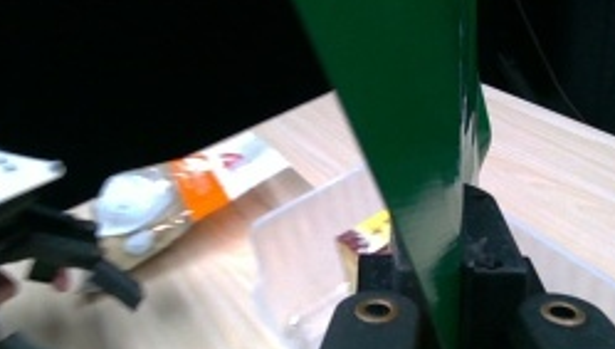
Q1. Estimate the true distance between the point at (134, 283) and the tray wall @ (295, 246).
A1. 12.1cm or so.

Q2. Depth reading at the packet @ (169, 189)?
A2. 55.2cm, roughly.

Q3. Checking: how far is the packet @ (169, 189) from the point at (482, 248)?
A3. I get 50.2cm.

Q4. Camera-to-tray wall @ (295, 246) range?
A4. 39.1cm from the camera.

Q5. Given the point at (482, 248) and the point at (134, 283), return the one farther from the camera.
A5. Looks like the point at (134, 283).

